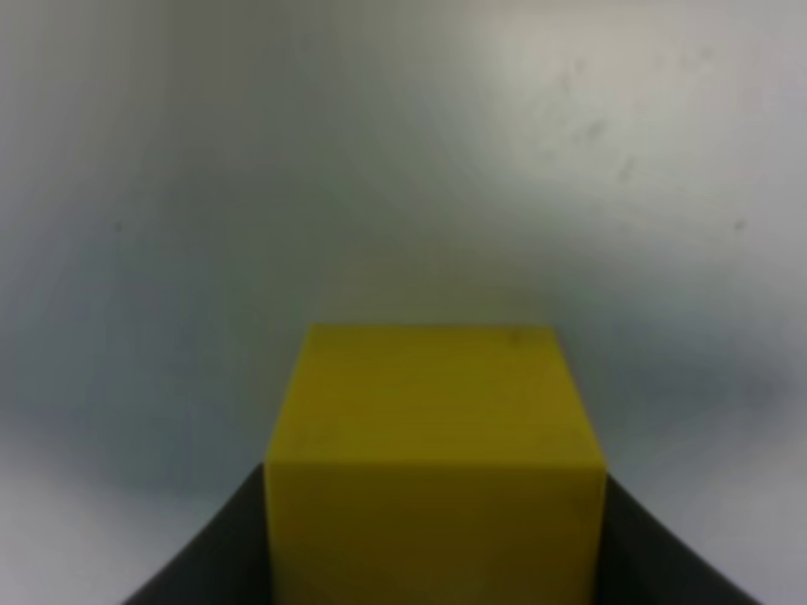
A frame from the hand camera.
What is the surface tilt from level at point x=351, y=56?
0 degrees
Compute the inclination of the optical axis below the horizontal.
62 degrees
